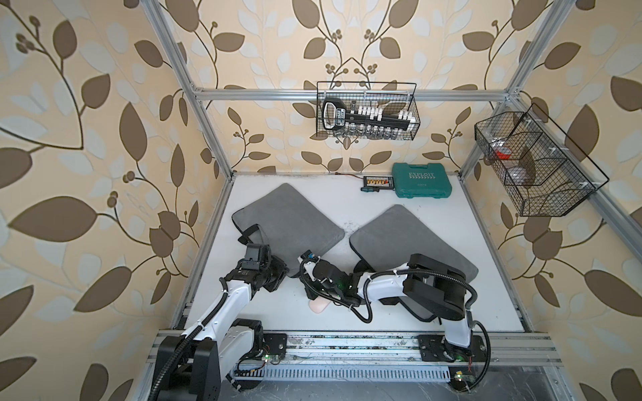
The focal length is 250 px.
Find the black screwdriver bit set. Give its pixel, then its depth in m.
(371, 183), 1.173 m
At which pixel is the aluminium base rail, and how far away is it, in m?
(320, 350), 0.762 m
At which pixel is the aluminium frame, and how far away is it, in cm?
(633, 239), 53.5 cm
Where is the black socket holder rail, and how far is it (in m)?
(335, 116), 0.868 m
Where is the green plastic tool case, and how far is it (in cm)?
(431, 180), 114.3 cm
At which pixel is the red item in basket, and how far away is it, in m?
(503, 152), 0.823 m
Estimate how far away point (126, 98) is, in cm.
66.0
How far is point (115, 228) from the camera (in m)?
0.63
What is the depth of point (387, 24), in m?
0.78
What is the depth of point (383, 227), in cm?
101.4
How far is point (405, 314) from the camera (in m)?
0.82
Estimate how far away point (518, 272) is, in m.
0.91
